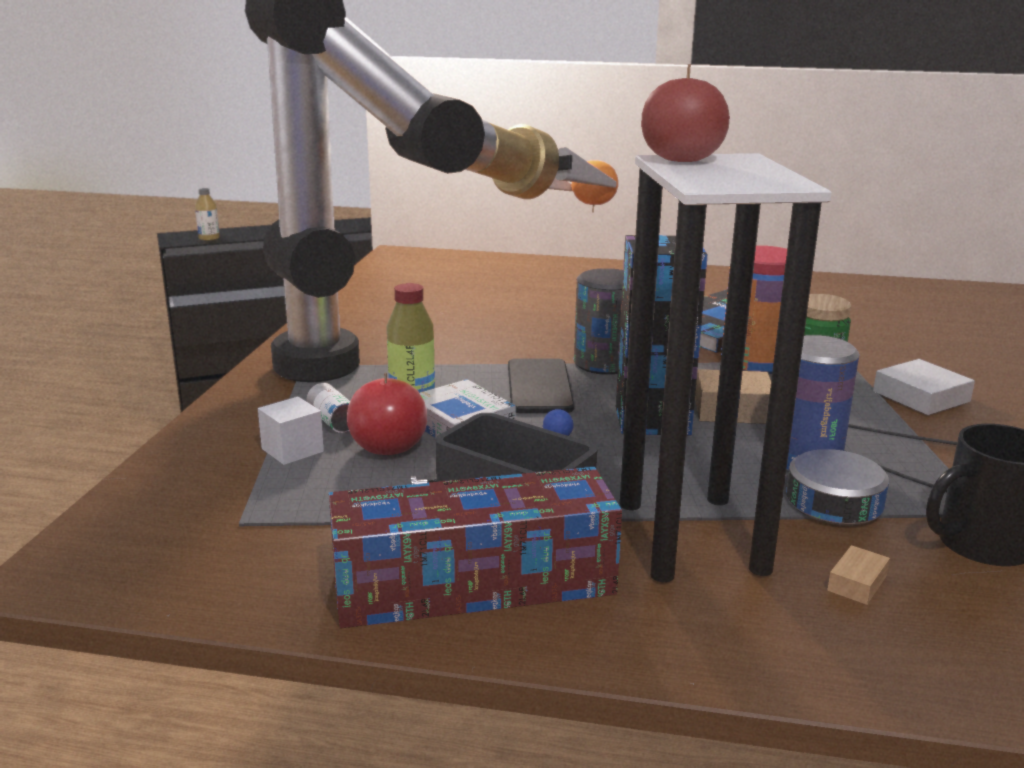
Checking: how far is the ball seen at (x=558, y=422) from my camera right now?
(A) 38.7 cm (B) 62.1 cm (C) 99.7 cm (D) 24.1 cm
(C) 99.7 cm
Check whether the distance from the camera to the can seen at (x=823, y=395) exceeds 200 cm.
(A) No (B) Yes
(A) No
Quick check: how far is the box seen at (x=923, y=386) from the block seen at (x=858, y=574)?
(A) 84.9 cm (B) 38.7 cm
(B) 38.7 cm
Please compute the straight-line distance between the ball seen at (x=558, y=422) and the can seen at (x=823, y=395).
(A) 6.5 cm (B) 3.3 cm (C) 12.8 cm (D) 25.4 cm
(D) 25.4 cm
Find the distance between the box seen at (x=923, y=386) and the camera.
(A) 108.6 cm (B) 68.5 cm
(A) 108.6 cm
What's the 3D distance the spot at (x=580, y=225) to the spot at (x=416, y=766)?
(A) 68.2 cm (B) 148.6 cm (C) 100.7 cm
(C) 100.7 cm
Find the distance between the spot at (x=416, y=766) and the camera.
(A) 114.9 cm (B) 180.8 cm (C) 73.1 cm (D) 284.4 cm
(B) 180.8 cm
